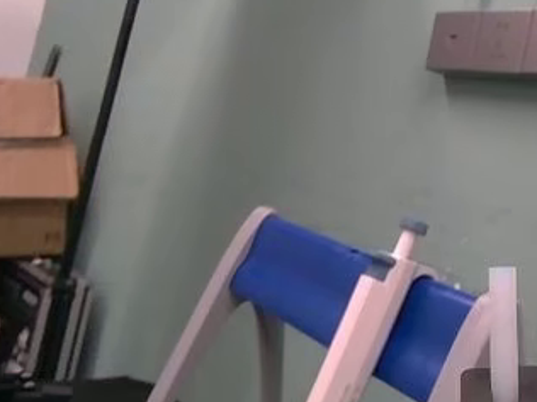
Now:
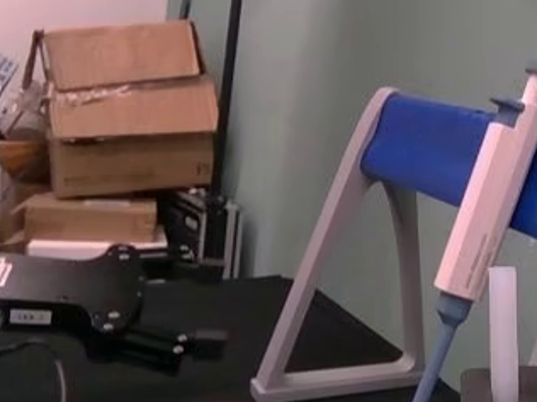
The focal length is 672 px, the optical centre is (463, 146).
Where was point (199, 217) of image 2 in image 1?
[40, 293]
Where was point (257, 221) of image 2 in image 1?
[108, 298]
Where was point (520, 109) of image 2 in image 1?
[391, 264]
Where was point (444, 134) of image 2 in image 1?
[317, 268]
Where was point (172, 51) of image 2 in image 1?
[32, 110]
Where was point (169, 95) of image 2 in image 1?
[22, 157]
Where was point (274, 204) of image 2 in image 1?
[129, 283]
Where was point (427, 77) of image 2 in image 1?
[307, 171]
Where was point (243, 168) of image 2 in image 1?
[99, 241]
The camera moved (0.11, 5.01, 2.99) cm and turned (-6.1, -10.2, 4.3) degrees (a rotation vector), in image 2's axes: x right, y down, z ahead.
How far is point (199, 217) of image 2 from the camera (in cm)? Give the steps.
Match in image 1: (40, 293)
Lens distortion: too large to triangulate
Estimated depth ~ 171.3 cm
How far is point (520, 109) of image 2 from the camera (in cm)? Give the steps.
Match in image 1: (391, 264)
Lens distortion: small
Without the rotation = (391, 264) rotated by (6.1, 10.2, -4.3) degrees = (517, 192)
Shift in y = 192 - 109 = 83 px
Pixels from centre = 192 - 146 = 46 px
Depth = (focal length * move down - pixels from centre * move ahead) / shift = (672 * 5.01 - 46 * 2.99) / 83 = (3366.72 - 137.54) / 83 = 3229.18 / 83 = 38.9 cm
